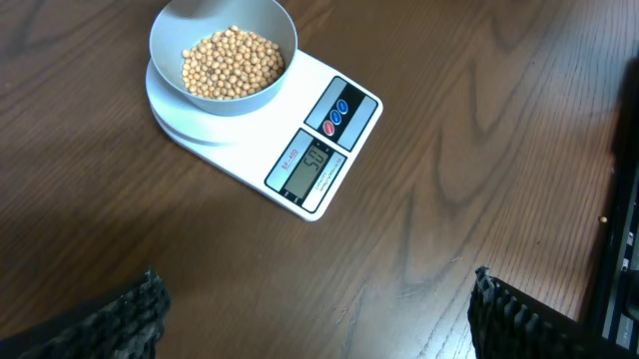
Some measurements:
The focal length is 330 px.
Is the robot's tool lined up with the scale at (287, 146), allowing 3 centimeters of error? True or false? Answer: False
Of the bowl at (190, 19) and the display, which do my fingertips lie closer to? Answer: The display
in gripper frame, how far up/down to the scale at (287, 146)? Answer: Down: 3.6 centimeters
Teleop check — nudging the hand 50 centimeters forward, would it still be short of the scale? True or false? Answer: False
